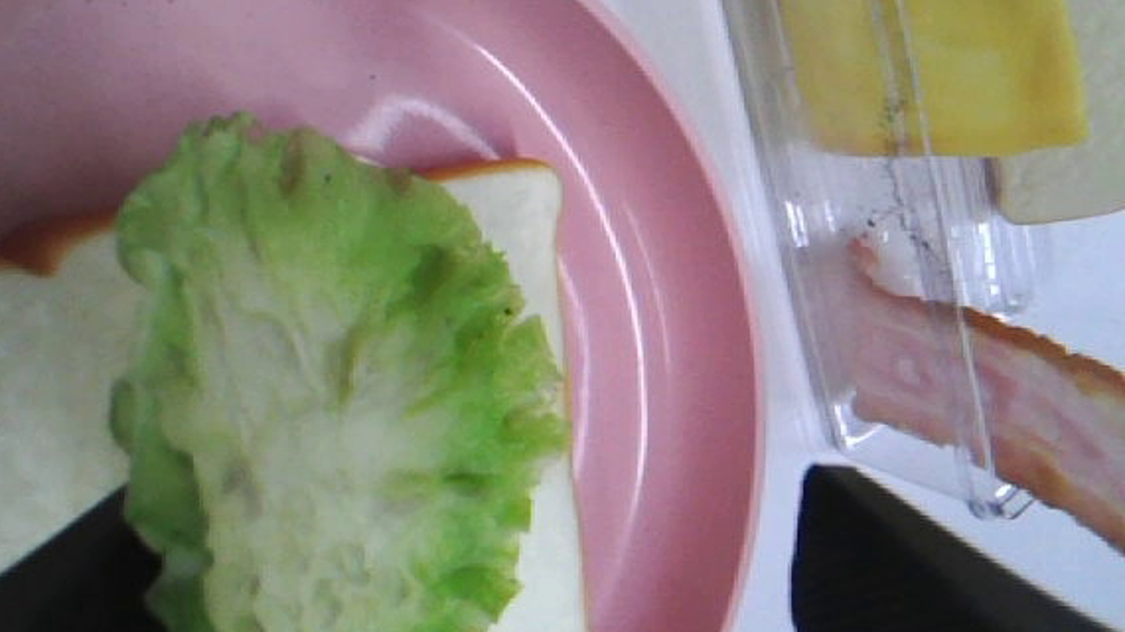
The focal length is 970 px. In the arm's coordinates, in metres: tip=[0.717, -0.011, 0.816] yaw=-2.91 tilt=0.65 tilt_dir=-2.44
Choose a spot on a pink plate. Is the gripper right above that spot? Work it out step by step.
Pink plate: at (83, 4)
Where the gripper would land: (294, 439)
Error right in the image ≈ -0.029 m
Error up in the image ≈ 0.073 m
Image right, in the arm's axes = (cos(yaw), sin(yaw)) = (cos(-2.91), sin(-2.91)) = (-0.973, -0.230)
Image up, in the arm's axes = (-sin(yaw), cos(yaw)) = (0.230, -0.973)
Move = error right * image right + error up * image up = -0.029 * (-0.973, -0.230) + 0.073 * (0.230, -0.973) = (0.045, -0.064) m
New position = tip + move = (0.717, -0.011) + (0.045, -0.064) = (0.762, -0.075) m
Distance to move = sqrt(0.045^2 + (-0.064)^2) = 0.078 m
Lined up (within 0.02 m)? 0.078 >= 0.02, so no
